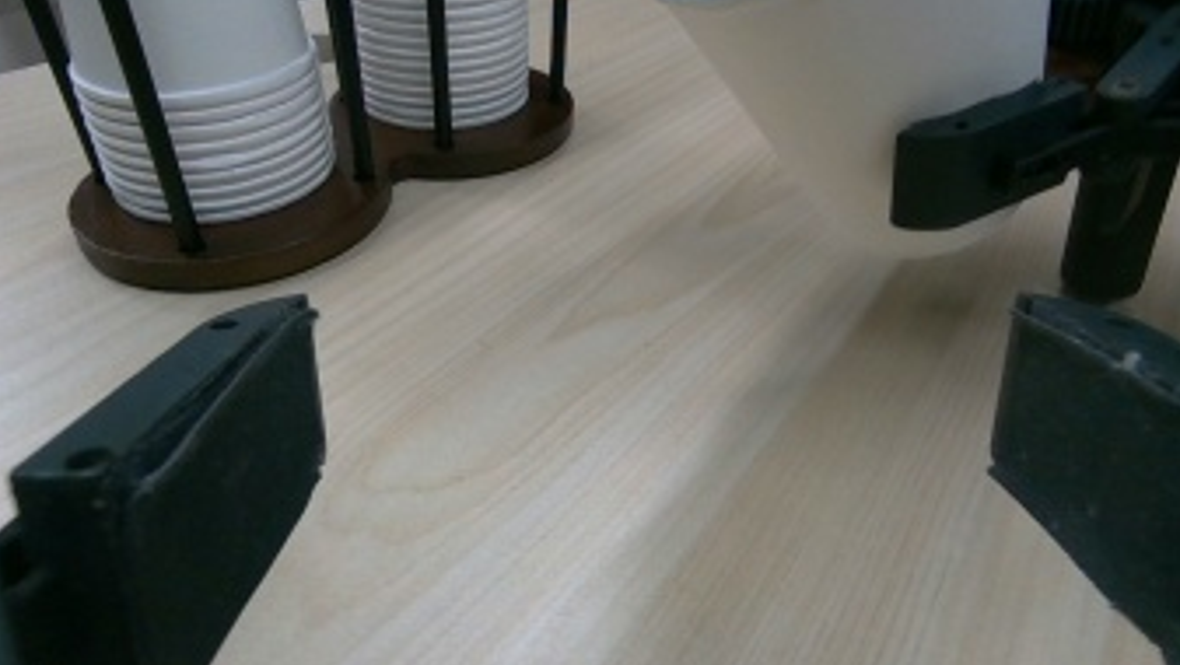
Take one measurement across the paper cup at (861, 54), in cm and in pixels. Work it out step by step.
Physical span ≈ 7.0 cm
Edges: (705, 54), (1041, 54)
Span in pixels = 1041 - 705 = 336 px
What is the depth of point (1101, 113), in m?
0.15
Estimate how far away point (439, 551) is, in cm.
16.8
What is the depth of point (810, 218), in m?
0.29
